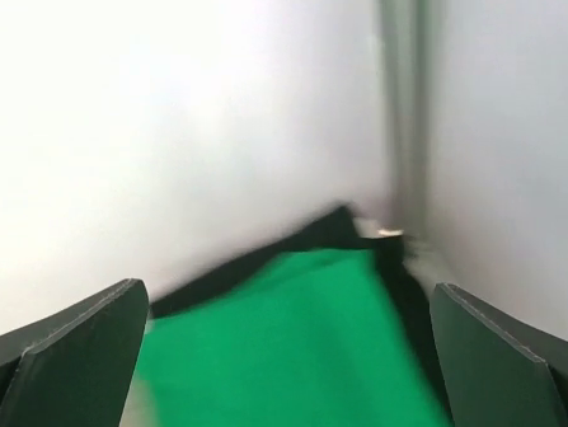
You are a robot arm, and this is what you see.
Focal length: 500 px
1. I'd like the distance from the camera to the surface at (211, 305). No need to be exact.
It's about 0.39 meters away.
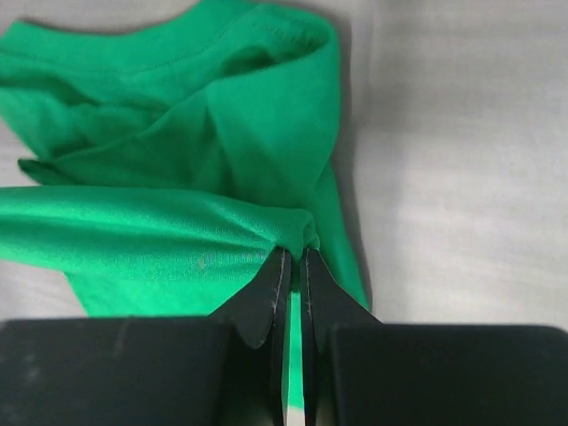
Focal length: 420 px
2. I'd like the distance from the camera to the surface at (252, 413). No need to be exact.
It's about 0.06 meters away.
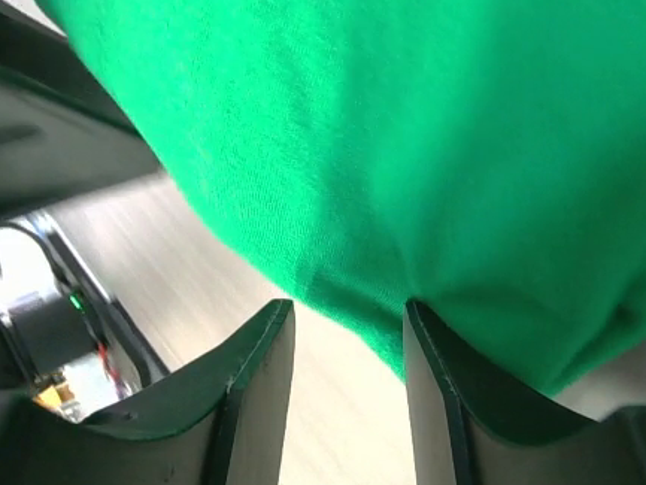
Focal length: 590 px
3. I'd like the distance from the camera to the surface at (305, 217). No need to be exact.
It's about 0.14 meters away.
